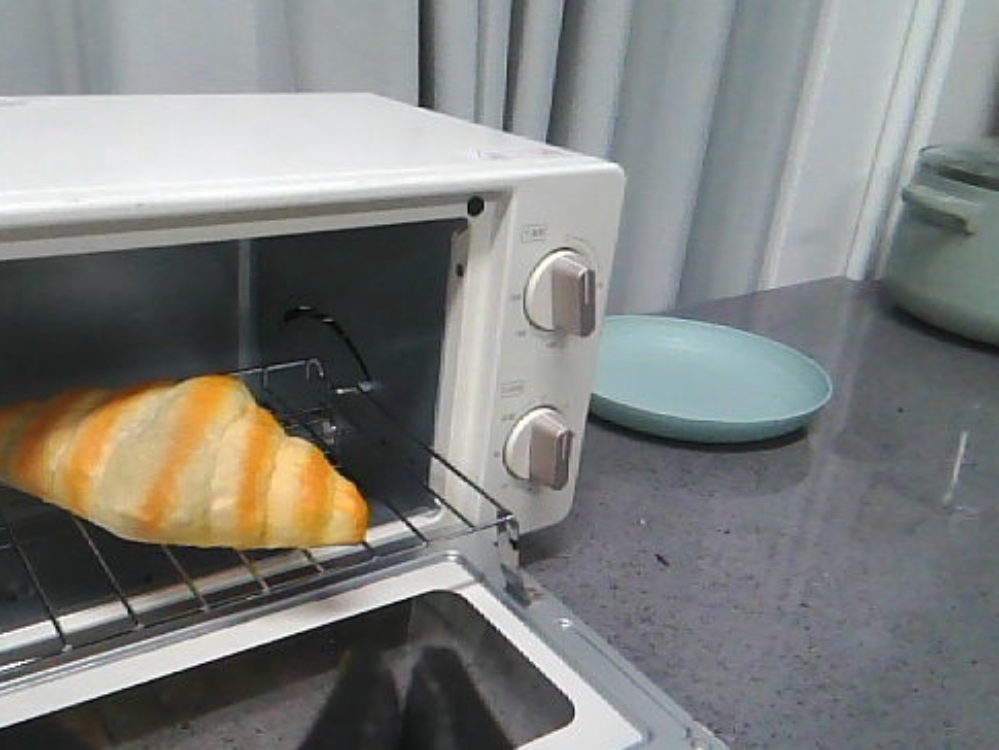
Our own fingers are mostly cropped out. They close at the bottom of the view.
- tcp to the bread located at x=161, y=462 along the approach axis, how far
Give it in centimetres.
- 23.8 cm
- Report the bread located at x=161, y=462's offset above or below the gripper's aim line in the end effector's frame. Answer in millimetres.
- down 64 mm
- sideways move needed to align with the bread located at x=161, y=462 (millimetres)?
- left 82 mm
